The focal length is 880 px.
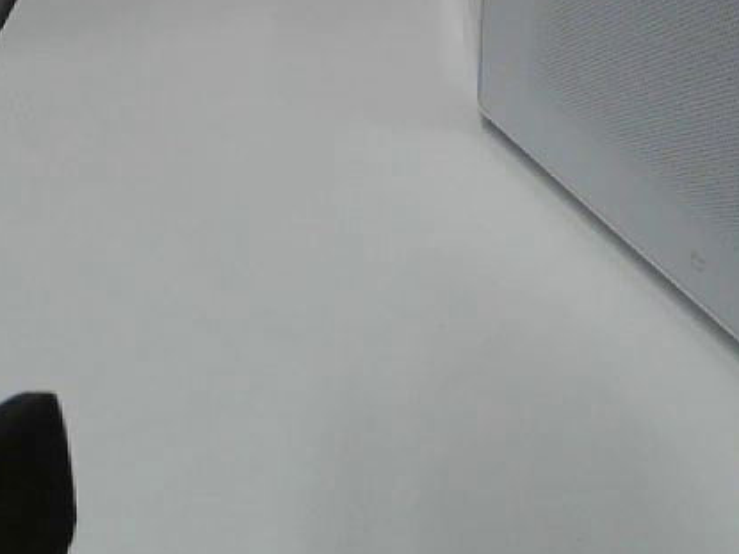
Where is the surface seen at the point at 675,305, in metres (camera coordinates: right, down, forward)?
(0.136, 0.013, 0.386)

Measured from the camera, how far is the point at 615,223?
415 millimetres

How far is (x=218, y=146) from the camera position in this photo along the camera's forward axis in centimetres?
47.9

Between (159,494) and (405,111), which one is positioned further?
(405,111)

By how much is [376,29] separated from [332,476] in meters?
0.293

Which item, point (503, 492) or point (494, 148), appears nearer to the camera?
point (503, 492)

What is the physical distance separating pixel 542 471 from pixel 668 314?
9.6 centimetres

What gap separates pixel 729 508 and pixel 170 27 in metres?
0.420

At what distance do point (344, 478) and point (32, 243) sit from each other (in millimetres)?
206

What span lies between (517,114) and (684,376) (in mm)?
159

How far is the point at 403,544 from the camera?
0.331 metres

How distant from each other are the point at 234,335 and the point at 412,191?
0.117 meters

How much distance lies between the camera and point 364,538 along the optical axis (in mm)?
334

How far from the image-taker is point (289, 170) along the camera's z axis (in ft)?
1.520

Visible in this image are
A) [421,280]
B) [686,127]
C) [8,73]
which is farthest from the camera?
[8,73]

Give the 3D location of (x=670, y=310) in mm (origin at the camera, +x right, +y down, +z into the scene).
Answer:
(133, 15, 384)

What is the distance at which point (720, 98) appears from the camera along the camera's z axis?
314mm

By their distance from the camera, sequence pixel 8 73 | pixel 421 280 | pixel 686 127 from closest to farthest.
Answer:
1. pixel 686 127
2. pixel 421 280
3. pixel 8 73

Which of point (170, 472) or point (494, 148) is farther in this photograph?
point (494, 148)

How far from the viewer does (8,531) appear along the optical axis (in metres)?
0.107

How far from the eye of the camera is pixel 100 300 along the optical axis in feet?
1.374

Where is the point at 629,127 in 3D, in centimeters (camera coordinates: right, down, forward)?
(11.3, -6.5, 37.4)

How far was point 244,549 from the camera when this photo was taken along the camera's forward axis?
0.336 m
